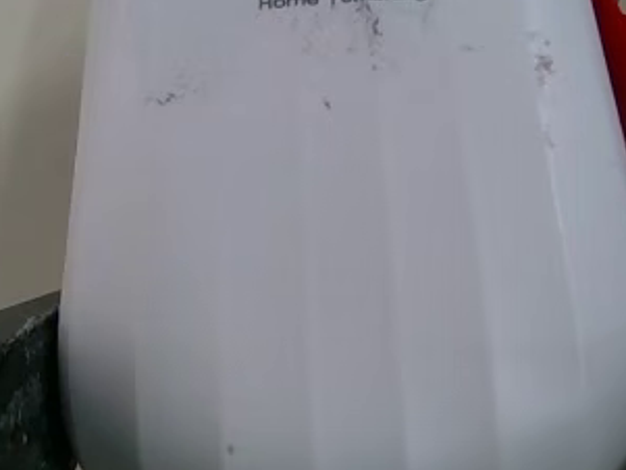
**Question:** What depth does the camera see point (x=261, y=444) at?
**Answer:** Its depth is about 0.071 metres.

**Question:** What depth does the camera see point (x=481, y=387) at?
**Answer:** Its depth is about 0.072 metres.

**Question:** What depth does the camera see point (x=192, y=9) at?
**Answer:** Its depth is about 0.094 metres.

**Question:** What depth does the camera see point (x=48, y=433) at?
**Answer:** Its depth is about 0.080 metres.

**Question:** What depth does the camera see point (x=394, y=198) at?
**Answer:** Its depth is about 0.081 metres.

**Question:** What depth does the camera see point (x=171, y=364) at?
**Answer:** Its depth is about 0.075 metres.

